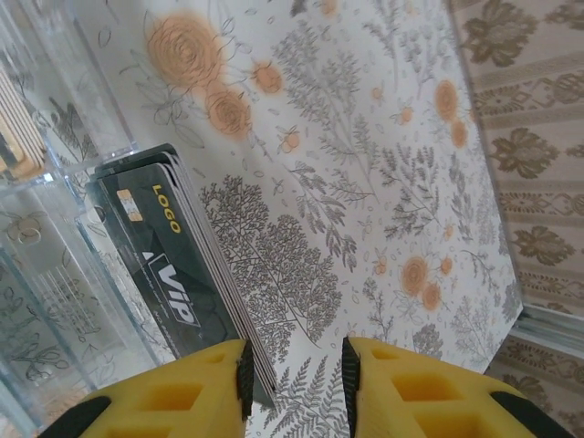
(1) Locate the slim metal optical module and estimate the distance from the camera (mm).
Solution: I don't see a slim metal optical module.
